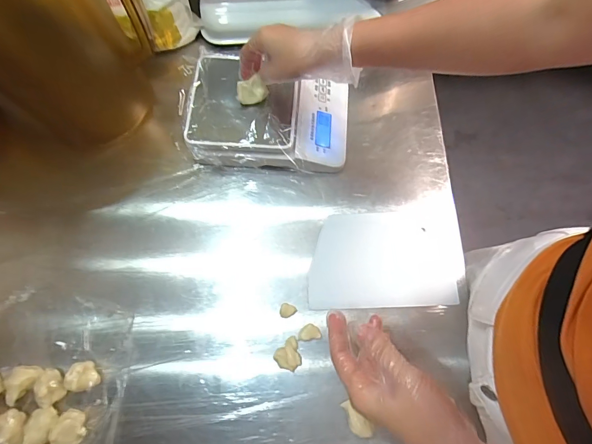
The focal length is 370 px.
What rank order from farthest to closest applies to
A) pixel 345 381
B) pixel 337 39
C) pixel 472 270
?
pixel 472 270
pixel 337 39
pixel 345 381

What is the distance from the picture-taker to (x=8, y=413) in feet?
1.42

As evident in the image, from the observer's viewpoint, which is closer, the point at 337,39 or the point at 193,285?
the point at 337,39

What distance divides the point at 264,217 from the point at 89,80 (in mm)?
301

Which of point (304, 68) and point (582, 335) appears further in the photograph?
point (304, 68)

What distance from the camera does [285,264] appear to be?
0.49m

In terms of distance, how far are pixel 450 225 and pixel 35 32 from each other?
567 mm

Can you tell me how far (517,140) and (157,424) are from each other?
1753 millimetres

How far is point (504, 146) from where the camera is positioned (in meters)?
1.63

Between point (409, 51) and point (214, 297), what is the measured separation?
0.36 metres

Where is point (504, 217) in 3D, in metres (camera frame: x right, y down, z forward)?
(0.774, -0.018, 1.377)

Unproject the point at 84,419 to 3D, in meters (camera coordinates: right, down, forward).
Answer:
(-0.247, 0.230, 0.431)

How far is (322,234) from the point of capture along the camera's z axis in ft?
1.66

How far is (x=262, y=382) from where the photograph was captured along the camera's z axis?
0.45 metres

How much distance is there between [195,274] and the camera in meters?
0.48

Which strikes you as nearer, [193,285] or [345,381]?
[345,381]

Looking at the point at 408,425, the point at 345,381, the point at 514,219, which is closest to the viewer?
the point at 408,425

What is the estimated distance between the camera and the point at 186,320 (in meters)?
0.47

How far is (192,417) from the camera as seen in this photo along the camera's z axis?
1.446ft

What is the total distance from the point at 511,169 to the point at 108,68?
163.1 centimetres

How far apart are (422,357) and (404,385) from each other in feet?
0.68

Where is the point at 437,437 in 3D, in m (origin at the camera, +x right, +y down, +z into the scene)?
(0.100, 0.153, 0.262)

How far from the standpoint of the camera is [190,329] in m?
0.47
